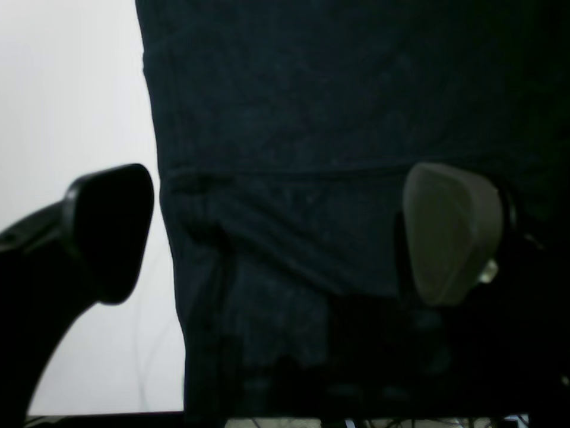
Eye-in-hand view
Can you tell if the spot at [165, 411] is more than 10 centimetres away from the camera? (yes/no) yes
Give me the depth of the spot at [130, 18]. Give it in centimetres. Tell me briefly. Roughly 22.7 centimetres from the viewpoint.
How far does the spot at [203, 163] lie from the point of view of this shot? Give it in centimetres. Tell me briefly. Close to 20.1 centimetres.
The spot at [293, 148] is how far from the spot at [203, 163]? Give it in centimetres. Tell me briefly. Somewhere around 5.7 centimetres.
